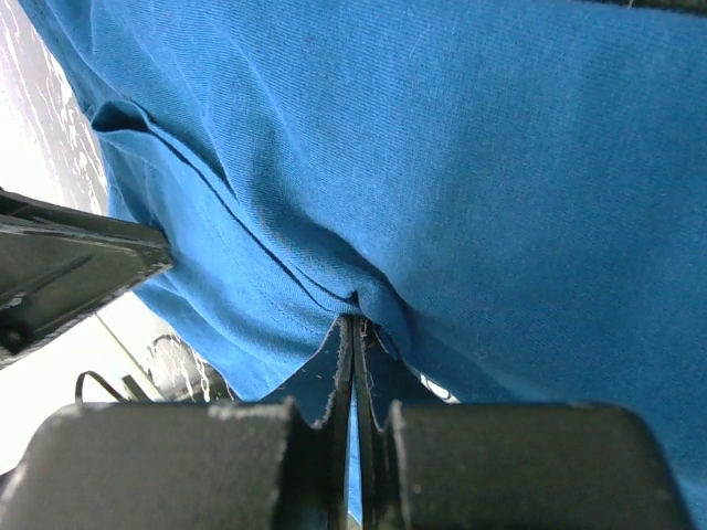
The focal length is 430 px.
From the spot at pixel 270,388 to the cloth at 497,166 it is 17.7 cm.
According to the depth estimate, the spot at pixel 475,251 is 10.0 cm from the camera.
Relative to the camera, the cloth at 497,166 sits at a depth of 8.7 cm.
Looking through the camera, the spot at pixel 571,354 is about 9.6 cm away.
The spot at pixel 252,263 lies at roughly 16.2 cm from the camera.
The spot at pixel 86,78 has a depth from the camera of 20.8 cm.
